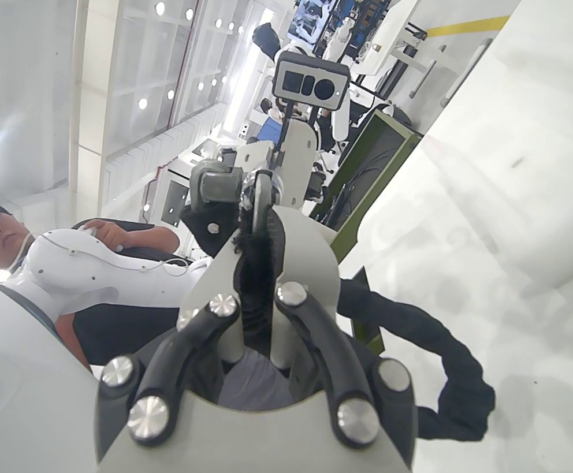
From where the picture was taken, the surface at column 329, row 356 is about 0.07 m away.
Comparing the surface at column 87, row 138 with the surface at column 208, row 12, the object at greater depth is the surface at column 208, row 12.
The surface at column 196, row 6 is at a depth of 4.78 m.
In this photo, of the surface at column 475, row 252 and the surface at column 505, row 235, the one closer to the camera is the surface at column 505, row 235.
